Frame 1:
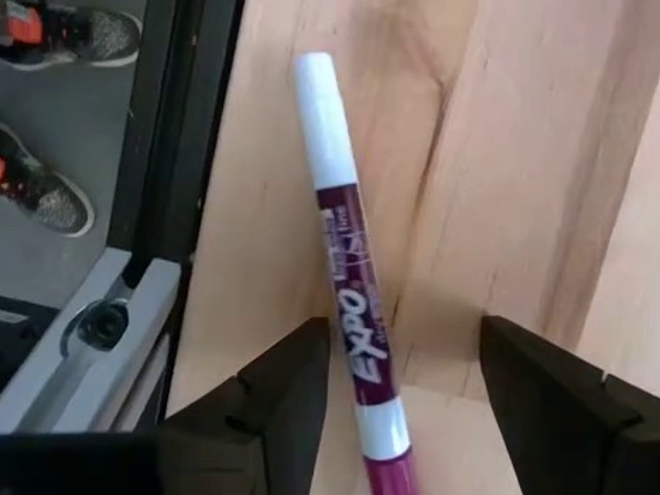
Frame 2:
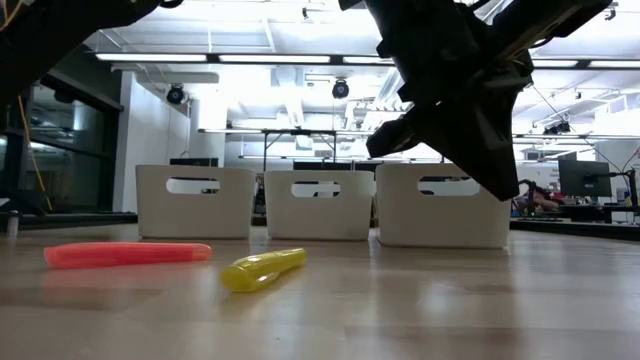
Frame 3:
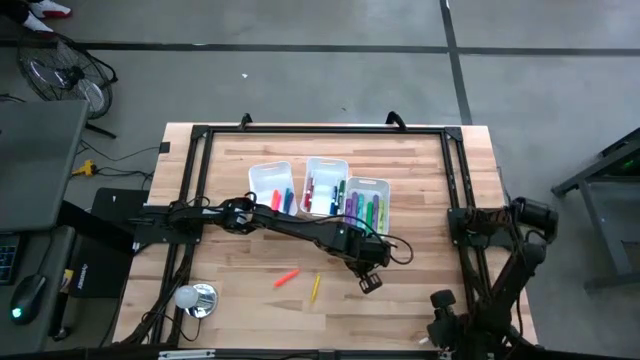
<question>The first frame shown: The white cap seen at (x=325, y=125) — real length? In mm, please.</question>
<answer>26</answer>
